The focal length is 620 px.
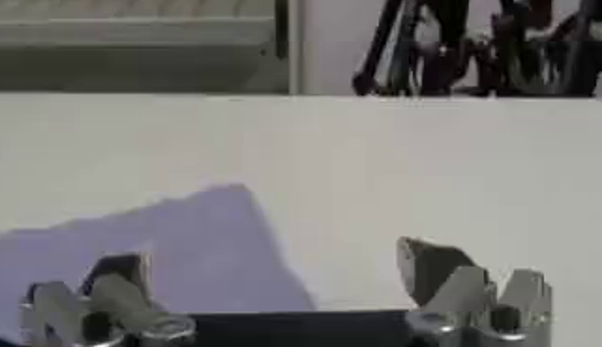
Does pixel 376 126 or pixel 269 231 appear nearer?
pixel 269 231

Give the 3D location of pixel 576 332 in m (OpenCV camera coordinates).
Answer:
(0.125, 0.072, 0.295)

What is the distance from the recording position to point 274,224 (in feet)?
1.185

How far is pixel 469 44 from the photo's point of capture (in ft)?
3.054

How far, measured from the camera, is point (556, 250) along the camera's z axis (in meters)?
0.345

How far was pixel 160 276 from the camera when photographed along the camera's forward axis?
32.3 cm

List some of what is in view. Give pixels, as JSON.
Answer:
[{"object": "sleeve", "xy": [147, 250]}]

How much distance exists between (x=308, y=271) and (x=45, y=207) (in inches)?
6.65

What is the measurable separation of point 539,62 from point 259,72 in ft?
1.726

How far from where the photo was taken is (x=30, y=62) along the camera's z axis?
1236 millimetres

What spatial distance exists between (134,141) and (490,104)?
0.906 ft

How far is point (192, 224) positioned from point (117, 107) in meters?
0.176

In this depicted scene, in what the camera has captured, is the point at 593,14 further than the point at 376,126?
Yes

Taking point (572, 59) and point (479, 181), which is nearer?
point (479, 181)

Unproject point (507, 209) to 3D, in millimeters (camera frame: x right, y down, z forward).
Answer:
(121, 20, 377)

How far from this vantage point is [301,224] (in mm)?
362

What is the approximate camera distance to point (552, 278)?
326 mm

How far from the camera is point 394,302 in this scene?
31.0 cm
